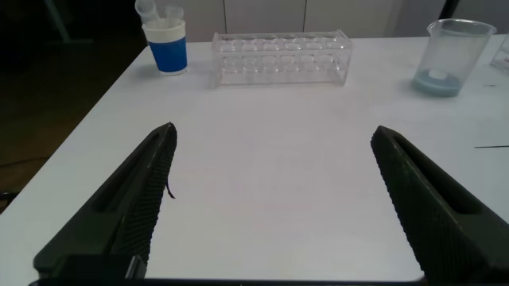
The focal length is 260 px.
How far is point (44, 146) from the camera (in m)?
1.57
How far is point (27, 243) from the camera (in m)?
0.24
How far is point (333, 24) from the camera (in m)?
1.21
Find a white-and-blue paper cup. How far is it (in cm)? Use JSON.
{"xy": [165, 39], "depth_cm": 46.0}
